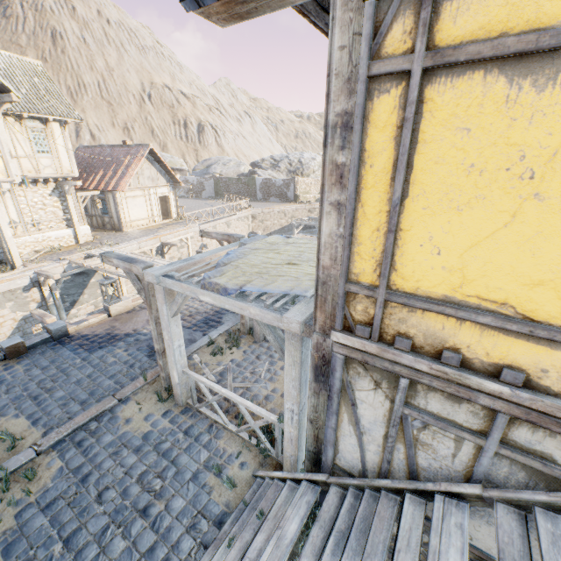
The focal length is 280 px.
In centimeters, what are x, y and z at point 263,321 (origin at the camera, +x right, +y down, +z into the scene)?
(-23, 55, 376)

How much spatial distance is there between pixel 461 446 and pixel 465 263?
5.87 feet

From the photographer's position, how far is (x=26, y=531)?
3904 millimetres

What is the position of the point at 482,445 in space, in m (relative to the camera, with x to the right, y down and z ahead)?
(1.81, 1.48, 2.51)

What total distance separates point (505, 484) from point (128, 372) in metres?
7.21

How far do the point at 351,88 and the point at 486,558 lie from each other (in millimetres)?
4686

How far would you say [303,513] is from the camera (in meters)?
3.46

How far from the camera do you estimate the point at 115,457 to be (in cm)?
490

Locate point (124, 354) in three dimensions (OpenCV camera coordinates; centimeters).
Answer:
(-417, 199, 752)

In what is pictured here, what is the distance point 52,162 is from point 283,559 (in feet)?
66.6

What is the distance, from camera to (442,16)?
1.82 meters

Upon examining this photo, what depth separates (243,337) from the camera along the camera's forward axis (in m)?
8.31

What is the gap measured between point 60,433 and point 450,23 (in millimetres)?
7708

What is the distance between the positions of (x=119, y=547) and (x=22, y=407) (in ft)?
13.2

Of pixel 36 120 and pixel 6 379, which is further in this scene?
pixel 36 120

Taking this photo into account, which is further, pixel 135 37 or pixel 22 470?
pixel 135 37

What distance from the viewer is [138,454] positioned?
4.95 metres

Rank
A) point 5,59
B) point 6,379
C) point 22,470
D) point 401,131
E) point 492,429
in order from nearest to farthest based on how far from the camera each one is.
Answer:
point 401,131
point 492,429
point 22,470
point 6,379
point 5,59

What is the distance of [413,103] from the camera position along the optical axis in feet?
6.61

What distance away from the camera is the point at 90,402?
6.00m

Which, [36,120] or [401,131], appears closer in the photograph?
[401,131]

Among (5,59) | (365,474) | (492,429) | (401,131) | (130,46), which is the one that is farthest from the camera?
(130,46)

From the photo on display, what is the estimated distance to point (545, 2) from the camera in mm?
1571
